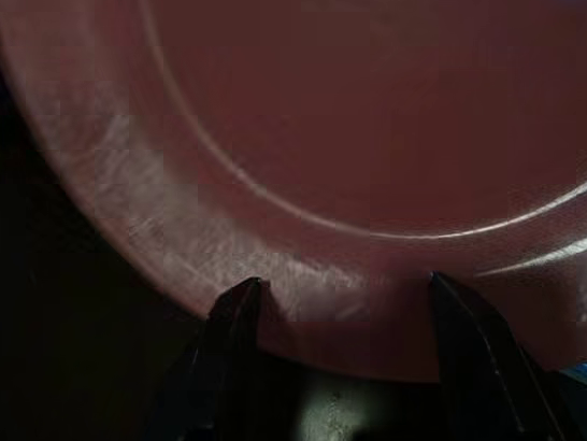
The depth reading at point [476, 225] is 109 millimetres.
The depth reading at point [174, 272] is 114 millimetres.
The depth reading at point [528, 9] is 101 millimetres.
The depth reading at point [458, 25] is 106 millimetres.
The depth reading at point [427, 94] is 109 millimetres.
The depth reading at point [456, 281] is 96 millimetres.
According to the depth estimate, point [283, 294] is 111 millimetres from the camera.
